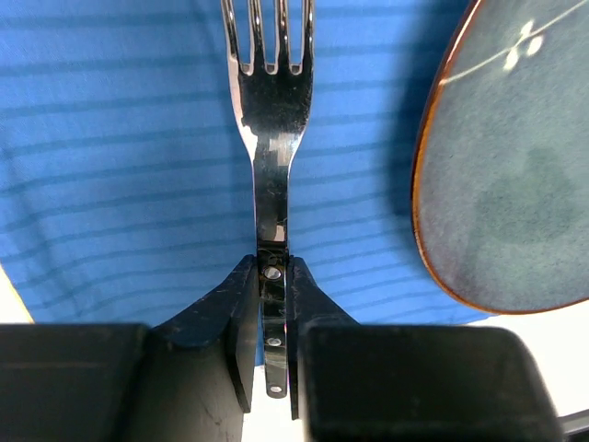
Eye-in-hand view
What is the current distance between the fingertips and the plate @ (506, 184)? approximately 114 mm
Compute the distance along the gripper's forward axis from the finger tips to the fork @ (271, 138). approximately 9 mm
